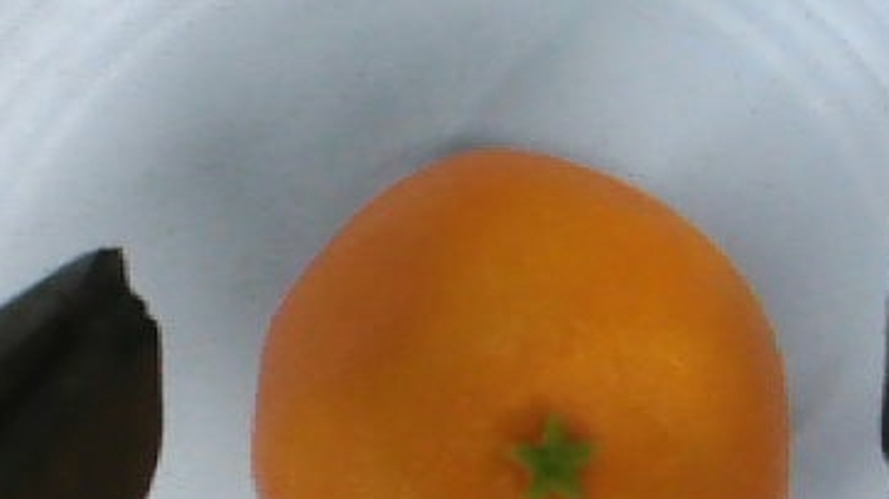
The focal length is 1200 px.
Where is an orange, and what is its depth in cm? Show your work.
Pixel: (526, 421)
Endpoints: (256, 437), (787, 437)
Apparent span = 787 - 256 = 531 px
True span ≈ 6.8 cm
Distance from the camera = focal length * true span / apparent span = 1200 * 6.8 / 531 = 15.4 cm
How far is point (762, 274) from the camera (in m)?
0.207
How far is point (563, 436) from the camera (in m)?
0.143
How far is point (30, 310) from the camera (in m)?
0.092
